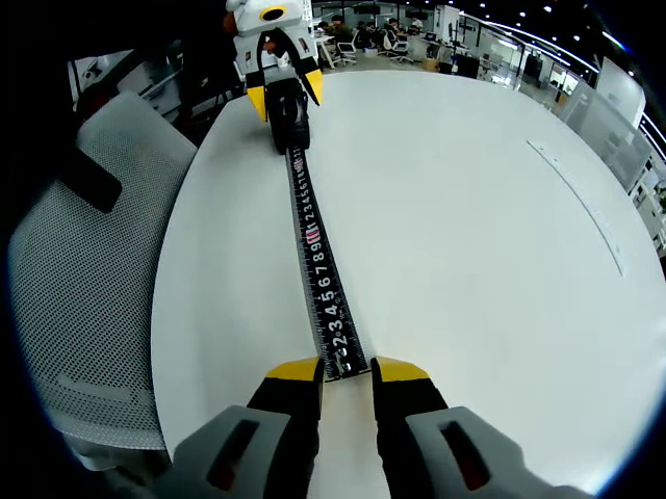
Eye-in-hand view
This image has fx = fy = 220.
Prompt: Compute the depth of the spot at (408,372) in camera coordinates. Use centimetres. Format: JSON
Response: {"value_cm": 8.7}

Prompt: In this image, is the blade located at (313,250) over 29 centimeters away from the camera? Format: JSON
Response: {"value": false}

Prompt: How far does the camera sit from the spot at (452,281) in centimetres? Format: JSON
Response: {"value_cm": 14.9}

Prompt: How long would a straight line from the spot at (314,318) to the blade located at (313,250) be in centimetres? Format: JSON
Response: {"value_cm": 5.0}

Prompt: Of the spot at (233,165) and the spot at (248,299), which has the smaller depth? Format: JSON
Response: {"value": "spot at (248,299)"}

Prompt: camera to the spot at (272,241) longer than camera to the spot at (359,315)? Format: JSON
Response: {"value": true}

